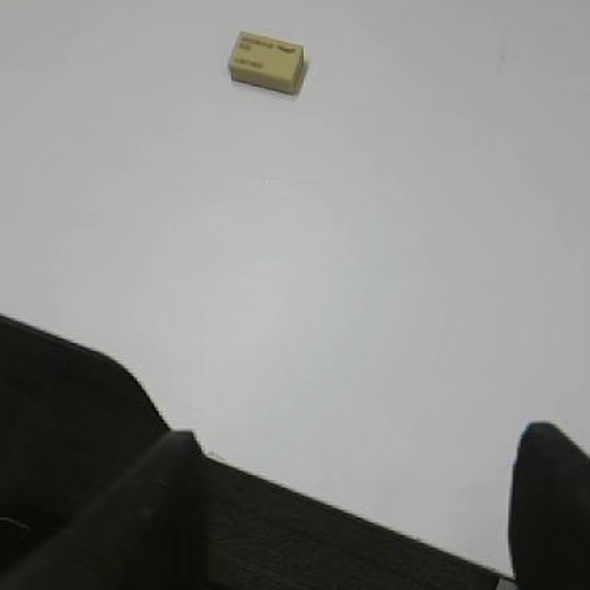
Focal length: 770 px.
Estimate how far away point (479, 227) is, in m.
0.35
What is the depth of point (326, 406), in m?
0.32
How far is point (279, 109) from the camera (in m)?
0.37
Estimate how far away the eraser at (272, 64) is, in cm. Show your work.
Physical size ≈ 3.4 cm
Edges: (231, 54), (301, 71)
Size in pixels = √((301 - 231)² + (71 - 54)²) = 72 px
Depth = focal length × physical size / size in pixels = 770 × 3.4 / 72 = 36.4 cm
